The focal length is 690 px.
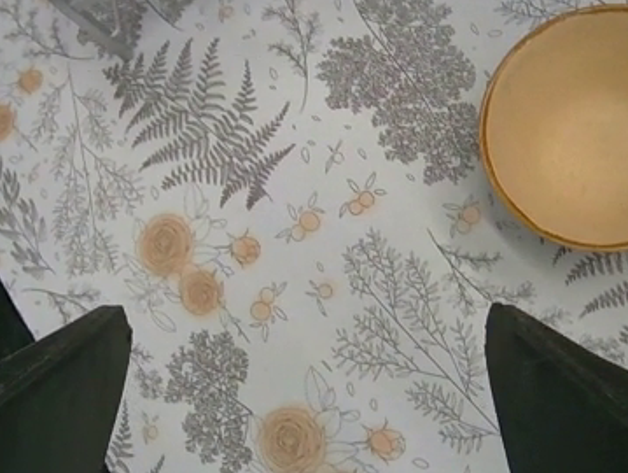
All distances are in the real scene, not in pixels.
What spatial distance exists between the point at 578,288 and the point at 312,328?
14.7 cm

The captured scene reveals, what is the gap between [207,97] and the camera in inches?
17.61

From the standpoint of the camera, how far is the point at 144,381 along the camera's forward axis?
0.429 metres

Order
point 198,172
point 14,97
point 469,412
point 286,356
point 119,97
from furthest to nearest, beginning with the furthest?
1. point 14,97
2. point 119,97
3. point 198,172
4. point 286,356
5. point 469,412

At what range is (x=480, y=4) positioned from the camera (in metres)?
0.398

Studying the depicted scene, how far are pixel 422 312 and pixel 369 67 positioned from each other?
15.0 cm

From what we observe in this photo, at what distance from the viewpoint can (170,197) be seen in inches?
17.48

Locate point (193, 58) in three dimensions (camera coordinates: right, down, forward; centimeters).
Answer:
(-8.0, -11.8, 45.6)

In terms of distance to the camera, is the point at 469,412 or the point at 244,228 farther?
the point at 244,228

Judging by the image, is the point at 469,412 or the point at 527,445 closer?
the point at 527,445

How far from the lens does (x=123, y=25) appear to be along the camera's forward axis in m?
0.479

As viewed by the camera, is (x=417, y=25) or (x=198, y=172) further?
(x=198, y=172)

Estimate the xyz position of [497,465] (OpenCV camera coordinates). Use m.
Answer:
(0.095, 0.118, 0.354)

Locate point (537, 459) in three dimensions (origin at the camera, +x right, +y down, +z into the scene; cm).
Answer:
(3.8, 3.7, 11.5)

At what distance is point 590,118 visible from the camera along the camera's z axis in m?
0.357

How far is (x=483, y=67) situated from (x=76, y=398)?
1.088ft

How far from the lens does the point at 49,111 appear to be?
488 millimetres

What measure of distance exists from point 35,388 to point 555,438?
7.9 cm

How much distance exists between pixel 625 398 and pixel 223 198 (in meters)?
0.357

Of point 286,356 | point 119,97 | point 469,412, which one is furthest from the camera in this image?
point 119,97

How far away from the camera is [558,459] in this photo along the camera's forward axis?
106 millimetres

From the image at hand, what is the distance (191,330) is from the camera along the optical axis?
1.390ft

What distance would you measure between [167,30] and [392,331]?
0.255 metres
